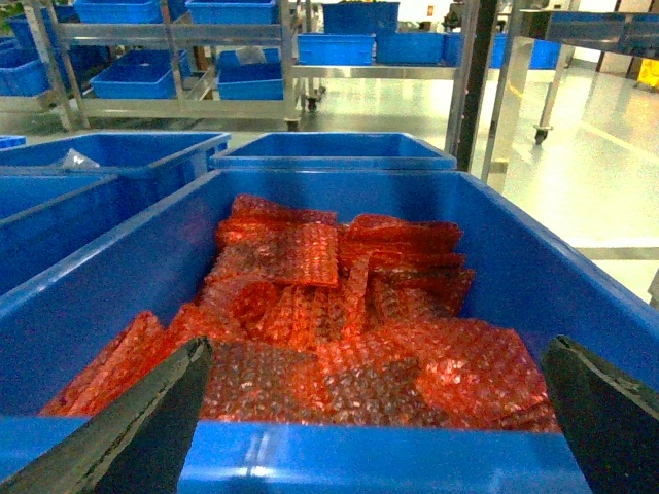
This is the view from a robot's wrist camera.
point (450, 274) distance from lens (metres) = 0.465
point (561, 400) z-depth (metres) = 0.094
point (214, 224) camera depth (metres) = 0.508
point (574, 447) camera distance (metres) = 0.090
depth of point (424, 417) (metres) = 0.242
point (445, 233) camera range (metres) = 0.484
